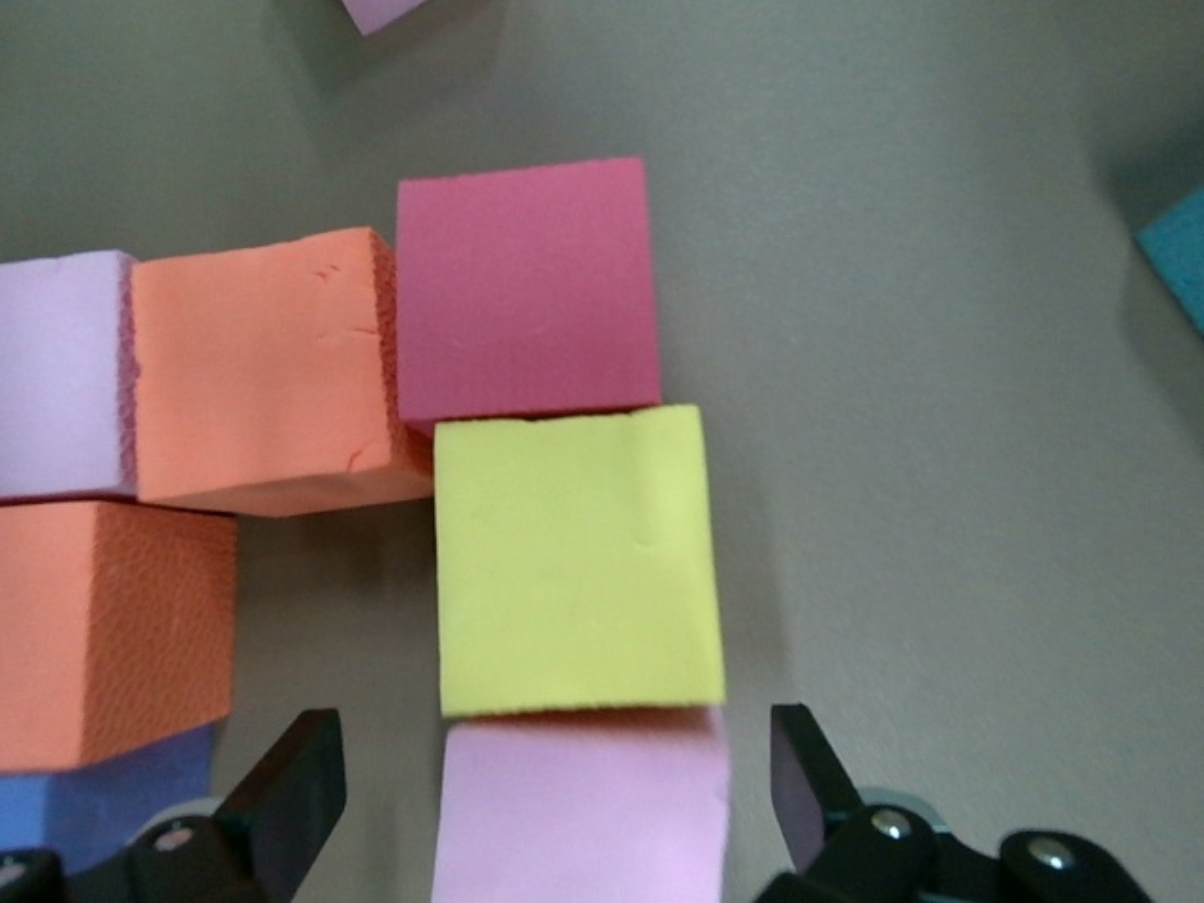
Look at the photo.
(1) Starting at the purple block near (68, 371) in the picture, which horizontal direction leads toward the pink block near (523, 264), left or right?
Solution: right
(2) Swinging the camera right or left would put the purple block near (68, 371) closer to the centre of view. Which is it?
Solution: left
